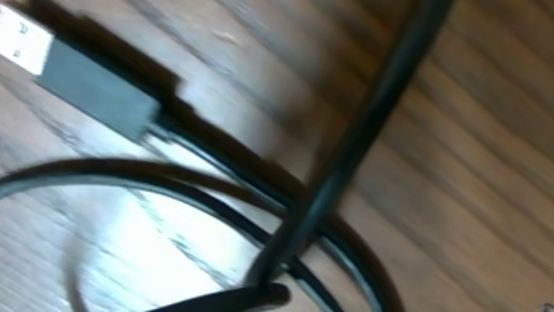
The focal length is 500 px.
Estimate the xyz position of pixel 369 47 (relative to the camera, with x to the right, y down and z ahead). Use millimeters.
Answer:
(20, -23, 107)

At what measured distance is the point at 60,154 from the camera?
0.437ft

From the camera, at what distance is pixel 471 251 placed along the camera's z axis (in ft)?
0.388

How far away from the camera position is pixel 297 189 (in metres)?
0.122

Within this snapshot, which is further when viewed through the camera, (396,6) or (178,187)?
(178,187)

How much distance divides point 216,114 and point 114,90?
24 millimetres

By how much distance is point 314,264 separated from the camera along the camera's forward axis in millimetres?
129

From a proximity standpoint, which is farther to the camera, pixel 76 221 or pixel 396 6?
pixel 76 221

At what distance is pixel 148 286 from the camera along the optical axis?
144 mm

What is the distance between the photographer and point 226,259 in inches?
5.28

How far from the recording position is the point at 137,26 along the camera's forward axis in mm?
116

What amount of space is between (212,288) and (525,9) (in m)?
0.104

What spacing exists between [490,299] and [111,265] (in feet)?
0.346

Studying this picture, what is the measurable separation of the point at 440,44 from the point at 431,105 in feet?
0.043

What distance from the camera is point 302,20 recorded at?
0.354 feet

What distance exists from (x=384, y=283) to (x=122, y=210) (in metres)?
0.073

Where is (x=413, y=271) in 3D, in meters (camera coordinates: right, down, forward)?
(0.035, 0.030, 0.124)

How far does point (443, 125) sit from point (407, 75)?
0.047ft

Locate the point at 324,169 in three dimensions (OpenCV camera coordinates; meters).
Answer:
(0.012, 0.003, 0.117)

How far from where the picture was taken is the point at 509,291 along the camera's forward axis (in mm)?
120
